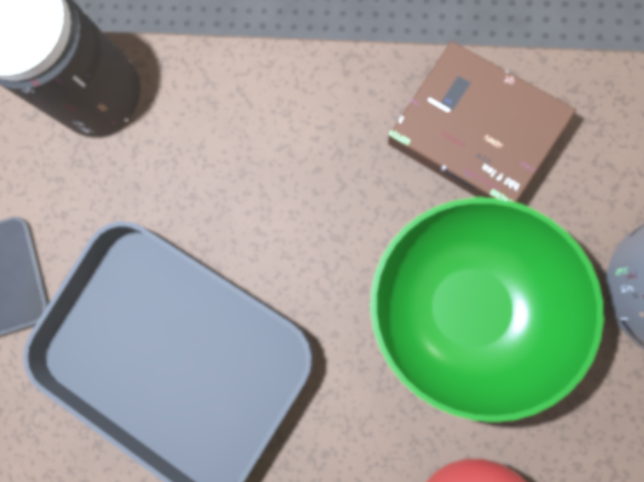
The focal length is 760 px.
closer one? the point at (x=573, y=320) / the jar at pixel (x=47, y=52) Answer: the jar at pixel (x=47, y=52)
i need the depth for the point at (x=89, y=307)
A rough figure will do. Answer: 502 mm
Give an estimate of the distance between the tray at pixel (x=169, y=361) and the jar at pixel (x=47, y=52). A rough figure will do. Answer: 217 mm
